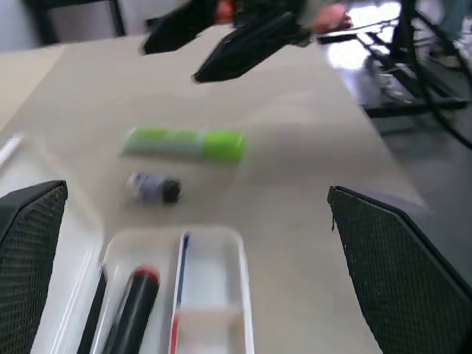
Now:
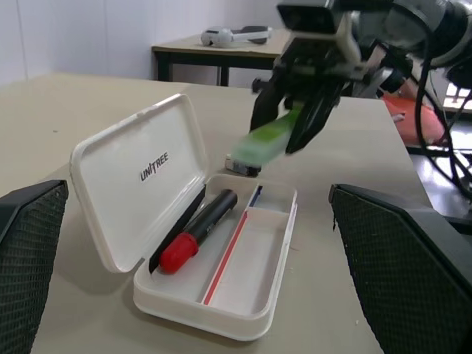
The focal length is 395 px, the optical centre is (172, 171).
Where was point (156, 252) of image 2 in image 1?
out of view
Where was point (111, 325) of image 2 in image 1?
out of view
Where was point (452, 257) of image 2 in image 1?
on the gripper
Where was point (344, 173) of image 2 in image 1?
[290, 163]
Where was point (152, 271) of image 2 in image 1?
out of view
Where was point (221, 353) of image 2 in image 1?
out of view
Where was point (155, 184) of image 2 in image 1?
hidden
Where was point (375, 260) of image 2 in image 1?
on the gripper
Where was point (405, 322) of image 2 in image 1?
on the gripper
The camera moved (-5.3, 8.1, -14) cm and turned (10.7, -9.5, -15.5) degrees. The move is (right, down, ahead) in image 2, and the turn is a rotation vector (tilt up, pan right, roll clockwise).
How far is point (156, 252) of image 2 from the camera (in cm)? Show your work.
In image 1: out of view, so can't triangulate
Estimated depth ≈ 27.2 cm
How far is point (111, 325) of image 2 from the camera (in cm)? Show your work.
In image 1: out of view, so can't triangulate
Estimated depth ≈ 22.2 cm
